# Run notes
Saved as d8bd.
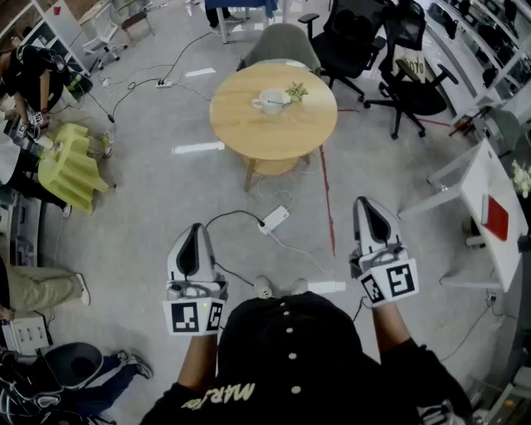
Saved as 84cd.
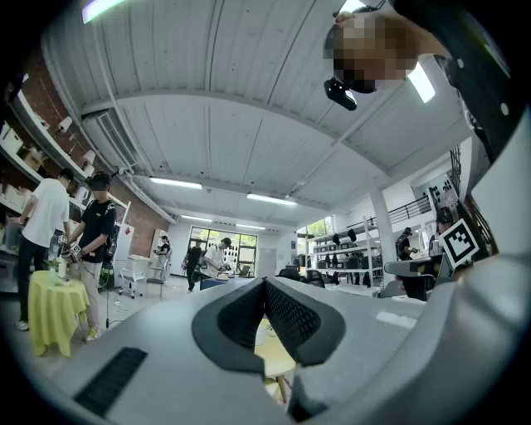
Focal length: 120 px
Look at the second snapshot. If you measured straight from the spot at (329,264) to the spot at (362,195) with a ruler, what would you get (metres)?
1.96
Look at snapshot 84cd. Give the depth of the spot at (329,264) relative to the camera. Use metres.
3.00
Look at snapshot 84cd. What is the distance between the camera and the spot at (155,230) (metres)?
4.17
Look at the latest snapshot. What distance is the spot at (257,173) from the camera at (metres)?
2.62
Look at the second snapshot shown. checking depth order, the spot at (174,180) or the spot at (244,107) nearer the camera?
spot at (244,107)
